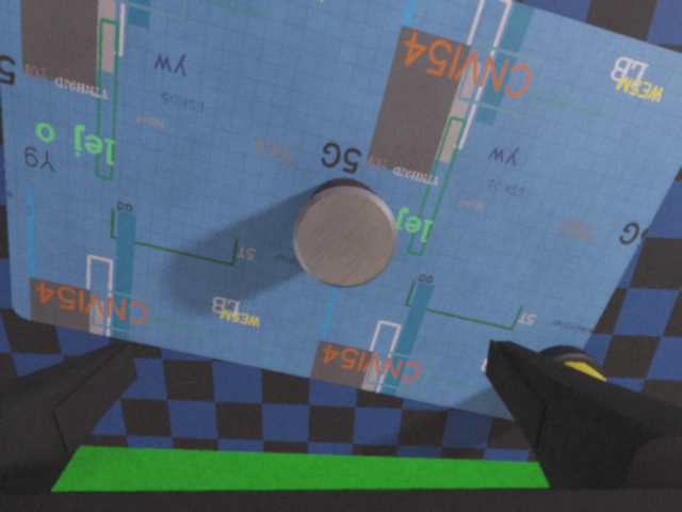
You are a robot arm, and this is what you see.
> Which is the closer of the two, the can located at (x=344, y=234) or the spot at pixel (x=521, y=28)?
the can located at (x=344, y=234)
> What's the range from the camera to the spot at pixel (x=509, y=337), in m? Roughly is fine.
0.37 meters
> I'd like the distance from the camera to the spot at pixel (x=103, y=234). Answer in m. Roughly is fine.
0.33 meters
